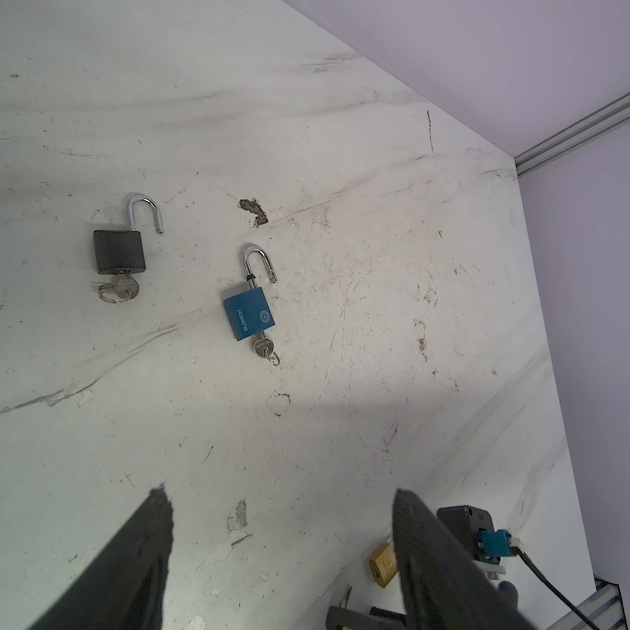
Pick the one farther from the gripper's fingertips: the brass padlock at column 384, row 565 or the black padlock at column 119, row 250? brass padlock
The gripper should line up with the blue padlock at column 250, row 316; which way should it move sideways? left
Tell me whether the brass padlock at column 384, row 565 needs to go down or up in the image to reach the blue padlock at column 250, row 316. up
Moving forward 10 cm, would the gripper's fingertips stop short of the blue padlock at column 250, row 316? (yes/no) yes
